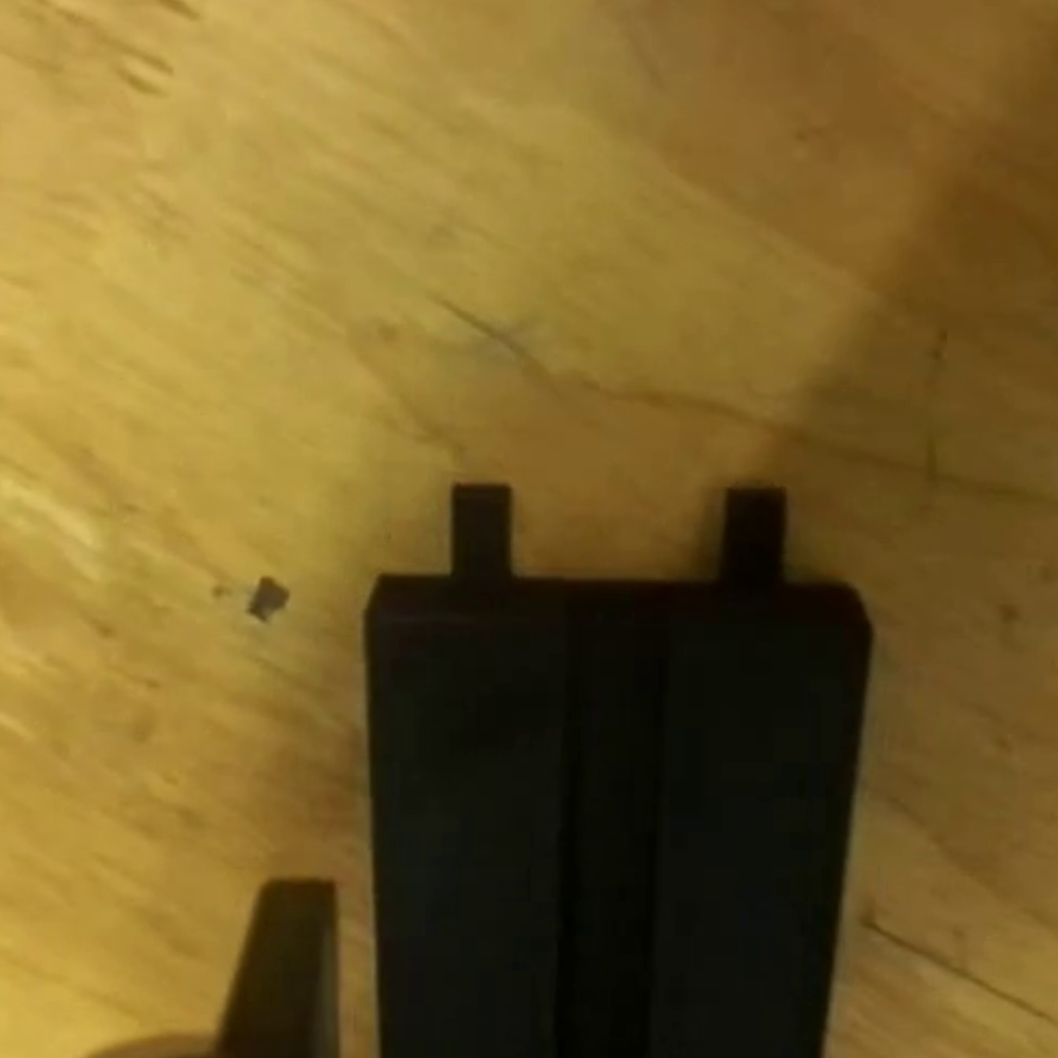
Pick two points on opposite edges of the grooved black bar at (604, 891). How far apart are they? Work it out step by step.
True size ≈ 6.3 cm
Edge pixels: (372, 888), (843, 895)
Size in the image = √((843 − 372)² + (895 − 888)²) = 471 px
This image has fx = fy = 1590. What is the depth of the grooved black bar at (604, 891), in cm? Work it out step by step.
Distance from the camera = focal length × true size / size in the image = 1590 × 6.3 / 471 = 21.3 cm
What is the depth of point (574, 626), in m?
0.202
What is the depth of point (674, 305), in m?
0.196
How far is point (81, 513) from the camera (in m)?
0.213
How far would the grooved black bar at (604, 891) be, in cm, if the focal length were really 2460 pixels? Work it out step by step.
Distance from the camera = focal length × true size / size in the image = 2460 × 6.3 / 471 = 32.9 cm
